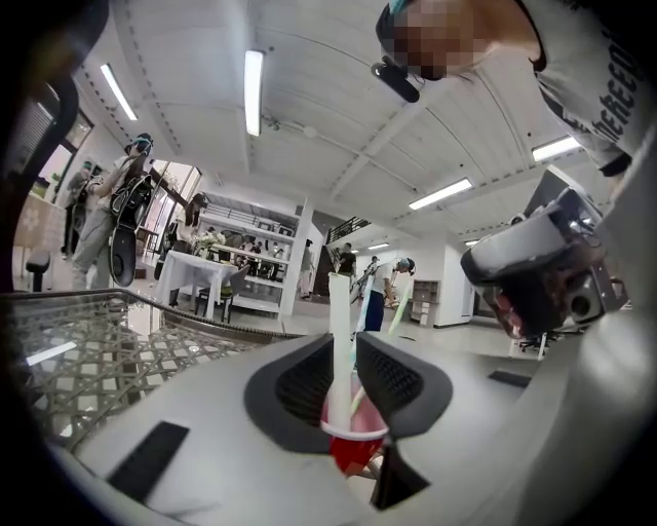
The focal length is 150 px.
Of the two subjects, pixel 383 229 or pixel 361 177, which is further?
pixel 383 229

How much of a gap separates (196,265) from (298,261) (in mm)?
1550

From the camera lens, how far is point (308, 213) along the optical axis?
2.814 meters

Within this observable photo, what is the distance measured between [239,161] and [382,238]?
400.9 centimetres

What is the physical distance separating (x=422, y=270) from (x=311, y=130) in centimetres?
379.8

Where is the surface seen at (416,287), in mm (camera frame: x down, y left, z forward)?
(765, -2046, 3737)

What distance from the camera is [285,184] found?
279.8cm

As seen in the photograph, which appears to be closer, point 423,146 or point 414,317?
point 423,146

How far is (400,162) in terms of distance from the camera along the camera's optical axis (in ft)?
6.653

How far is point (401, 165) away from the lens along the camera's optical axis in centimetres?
209.0

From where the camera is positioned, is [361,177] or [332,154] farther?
[361,177]

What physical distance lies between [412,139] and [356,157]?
85.7 cm

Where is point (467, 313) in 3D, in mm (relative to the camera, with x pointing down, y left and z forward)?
(1638, -3785, 3576)

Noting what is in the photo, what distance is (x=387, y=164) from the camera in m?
2.144

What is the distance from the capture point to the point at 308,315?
265.7cm

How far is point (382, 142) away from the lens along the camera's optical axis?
1.606 meters

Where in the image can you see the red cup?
(353,437)

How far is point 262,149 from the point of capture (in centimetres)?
210.2
